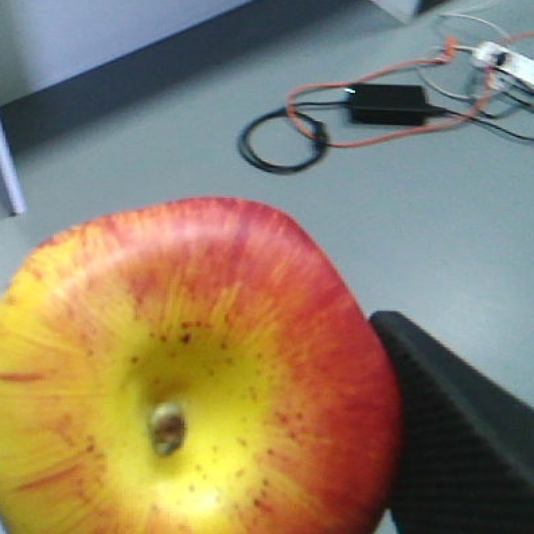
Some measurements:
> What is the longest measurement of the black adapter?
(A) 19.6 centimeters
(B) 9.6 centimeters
A
